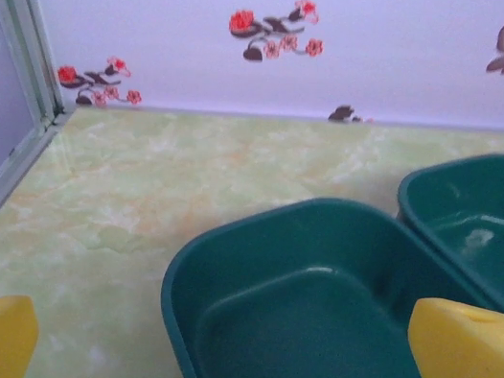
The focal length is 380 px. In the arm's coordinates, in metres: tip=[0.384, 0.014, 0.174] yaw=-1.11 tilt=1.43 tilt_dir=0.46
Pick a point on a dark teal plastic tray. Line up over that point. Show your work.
Dark teal plastic tray: pixel (288, 302)
Where the gripper would land: below the image
Offset right in the image ≈ 0.050 m
Offset up in the image ≈ 0.101 m
Image right, in the arm's axes = (cos(yaw), sin(yaw)) = (cos(-1.11), sin(-1.11)) = (0.445, -0.896)
Image up, in the arm's axes = (-sin(yaw), cos(yaw)) = (0.896, 0.445)
Move = offset right * image right + offset up * image up = 0.050 * (0.445, -0.896) + 0.101 * (0.896, 0.445) = (0.113, 0.000) m
Target = tip + move = (0.384, 0.014) + (0.113, 0.000) = (0.497, 0.014) m
Length of the move = sqrt(0.113^2 + 0.000^2) = 0.113 m
Lined up before the move (within 0.02 m)? 0.113 >= 0.02, so no
